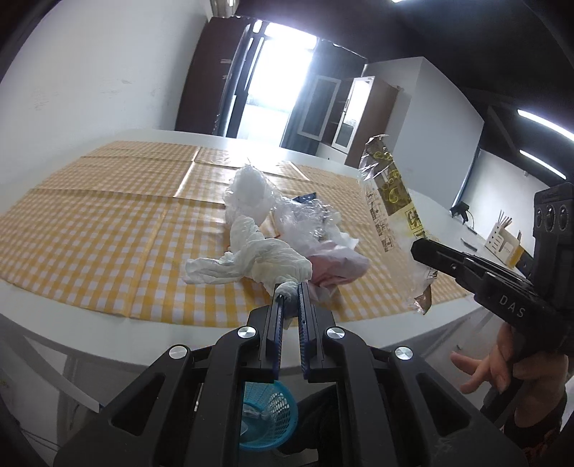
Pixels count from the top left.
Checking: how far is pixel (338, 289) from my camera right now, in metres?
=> About 0.285 metres.
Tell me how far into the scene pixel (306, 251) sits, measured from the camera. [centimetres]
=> About 24.5 centimetres.
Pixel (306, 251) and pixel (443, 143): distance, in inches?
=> About 128.2 inches.
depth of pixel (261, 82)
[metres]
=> About 2.655 metres.
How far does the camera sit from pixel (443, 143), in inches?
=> About 91.4 inches.
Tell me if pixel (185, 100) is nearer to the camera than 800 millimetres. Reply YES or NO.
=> NO.
